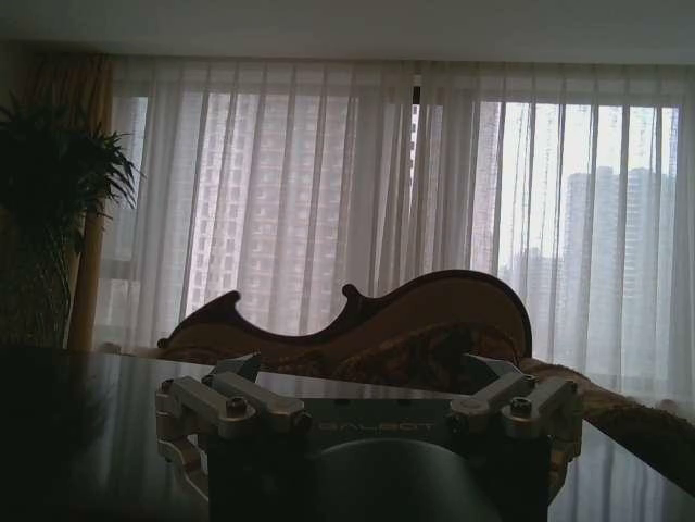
[request] Compute the depth of point column 199, row 106 in camera coordinates.
A. 2.72 m
B. 11.46 m
C. 5.58 m
D. 23.52 m
[reply] A. 2.72 m
[request] Compute the depth of point column 599, row 37 in camera coordinates.
A. 3.20 m
B. 2.03 m
[reply] B. 2.03 m
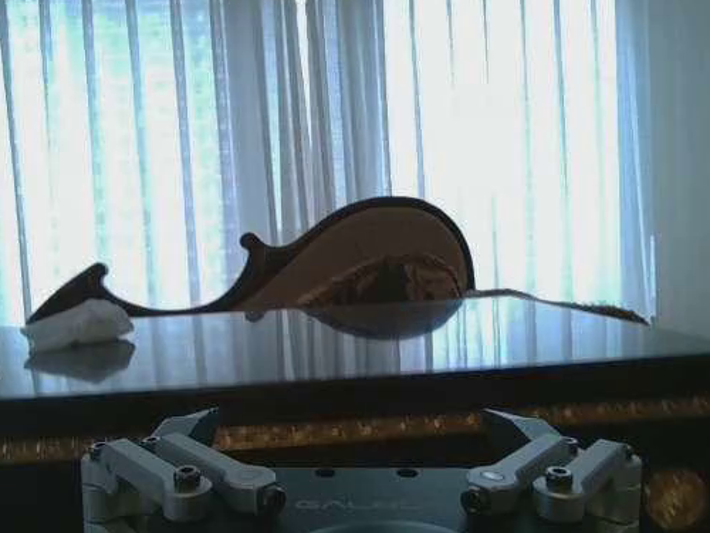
[request] Compute the depth of point column 210, row 90 in camera coordinates.
A. 1.48 m
B. 2.54 m
[reply] B. 2.54 m
[request] Compute the depth of point column 553, row 50 in camera coordinates.
A. 3.96 m
B. 2.73 m
C. 1.88 m
D. 5.75 m
[reply] B. 2.73 m
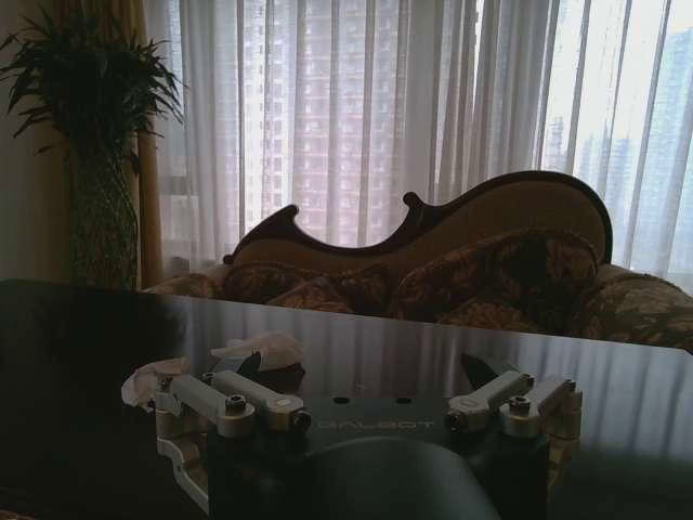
[request] Compute the depth of point column 117, row 278 in camera coordinates.
A. 2.12 m
B. 1.27 m
[reply] A. 2.12 m
[request] Compute the depth of point column 18, row 196 in camera coordinates.
A. 1.19 m
B. 2.44 m
C. 0.59 m
[reply] B. 2.44 m
